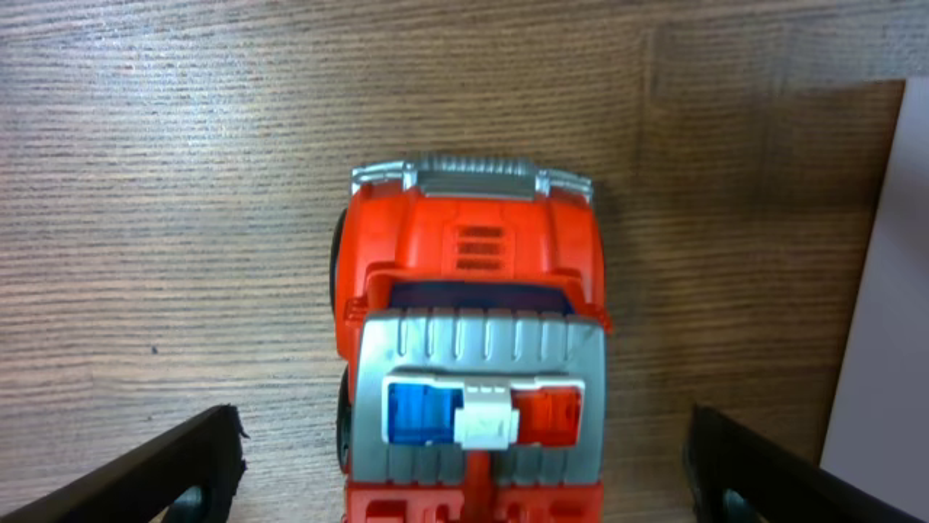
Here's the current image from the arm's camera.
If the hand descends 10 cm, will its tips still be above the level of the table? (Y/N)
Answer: N
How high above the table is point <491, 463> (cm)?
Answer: 6.7 cm
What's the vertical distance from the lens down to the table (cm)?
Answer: 13.1 cm
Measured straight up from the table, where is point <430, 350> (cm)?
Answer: 6.4 cm
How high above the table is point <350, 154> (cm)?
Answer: 0.0 cm
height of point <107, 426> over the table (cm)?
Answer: 0.0 cm
